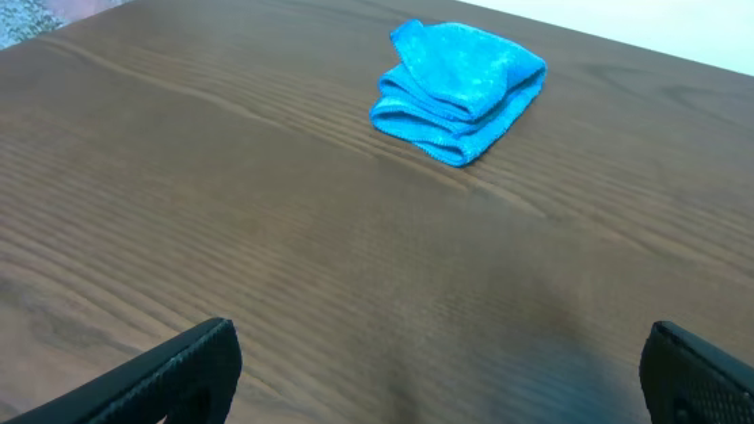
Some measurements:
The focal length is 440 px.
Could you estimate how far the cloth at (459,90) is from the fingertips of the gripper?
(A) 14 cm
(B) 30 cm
B
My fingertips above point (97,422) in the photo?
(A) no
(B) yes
B
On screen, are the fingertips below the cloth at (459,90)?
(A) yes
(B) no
A
